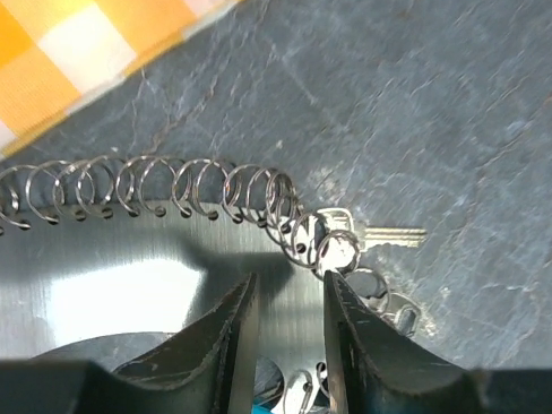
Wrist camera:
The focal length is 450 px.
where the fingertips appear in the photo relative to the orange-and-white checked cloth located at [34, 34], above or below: below
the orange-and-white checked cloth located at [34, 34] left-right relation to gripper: left
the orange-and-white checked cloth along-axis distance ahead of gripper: 3 inches
